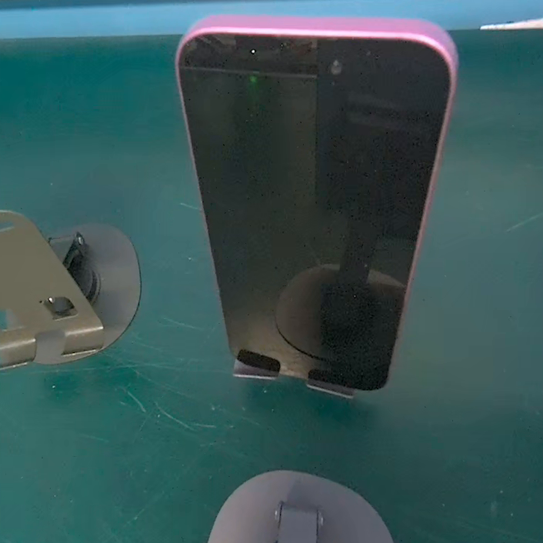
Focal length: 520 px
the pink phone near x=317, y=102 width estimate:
70 mm
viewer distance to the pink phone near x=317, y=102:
134 mm
